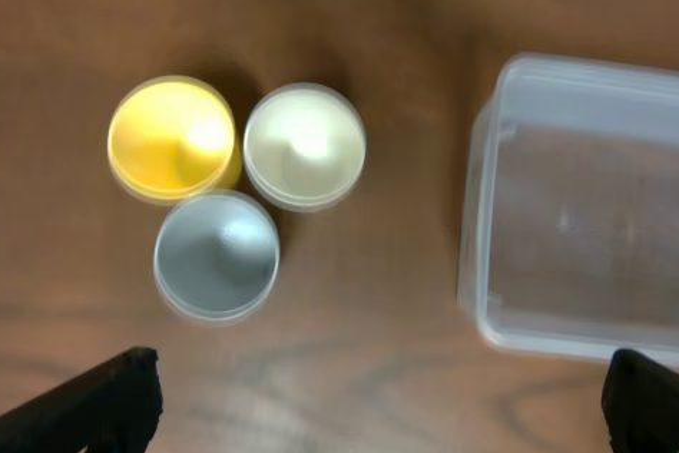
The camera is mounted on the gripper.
do i go right to grab the container located at (304, 144)? Reply YES or NO. Answer: NO
How far left or right should I steer the arm to line up with the yellow cup? Roughly is fine. Answer: Left: 16 cm
Guess how far the yellow cup is from the lens. Roughly is fine. Answer: Approx. 36 cm
Moving forward 20 cm along where it's aimed, does the hand stay short of the container located at (304, 144)? Reply YES or NO. Answer: YES
